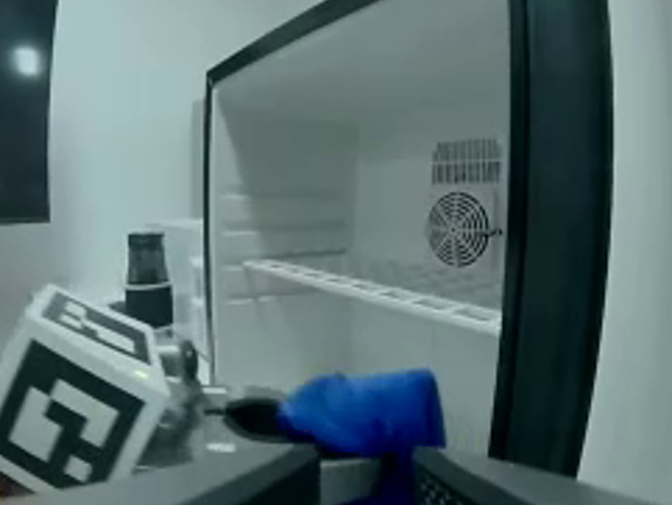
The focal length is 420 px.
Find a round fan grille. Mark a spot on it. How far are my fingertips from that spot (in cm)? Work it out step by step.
Where the fingertips would meet: at (340, 441), depth ≈ 10.7 cm
Round fan grille: at (455, 219), depth ≈ 45.6 cm
Forward = object depth - fingertip depth = 45.6 - 10.7 = 34.9 cm
Right of the fingertips ≈ 10.4 cm
Down from the fingertips ≈ -7.9 cm
Total distance = sqrt(forward^2 + right^2 + down^2) = sqrt(34.9^2 + 10.4^2 + (-7.9)^2) = 37.3 cm
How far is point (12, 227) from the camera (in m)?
1.292
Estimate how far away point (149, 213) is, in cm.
165.9
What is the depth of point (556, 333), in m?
0.124
